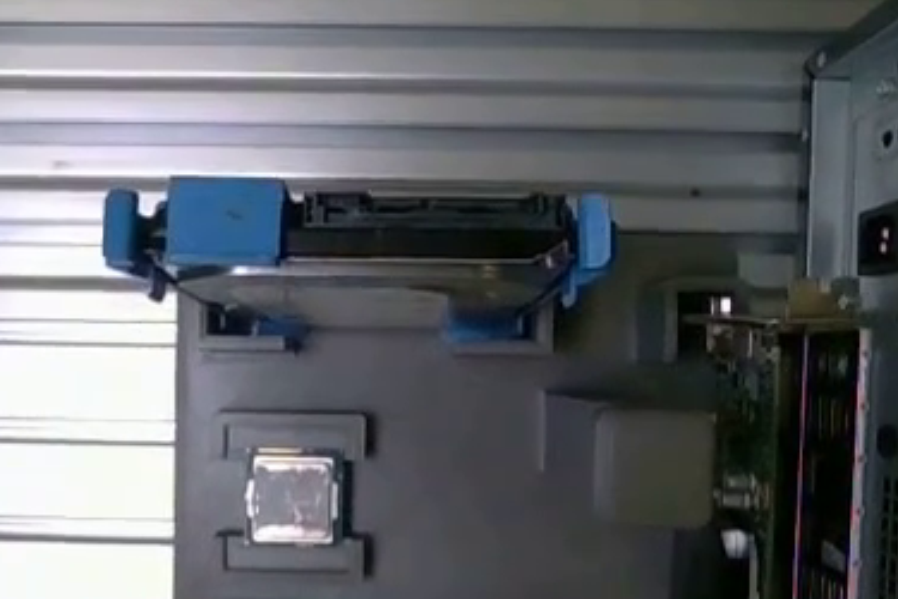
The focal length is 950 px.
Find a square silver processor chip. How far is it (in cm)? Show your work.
Position in the image: (293, 489)
Endpoints: (245, 499), (338, 499)
Span in the image = 338 - 245 = 93 px
Physical span ~ 3.5 cm
Distance = focal length * physical span / span in the image = 950 * 3.5 / 93 = 35.8 cm
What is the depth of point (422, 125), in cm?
37.1
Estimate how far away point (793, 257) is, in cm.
36.8
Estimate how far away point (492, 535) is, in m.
0.364
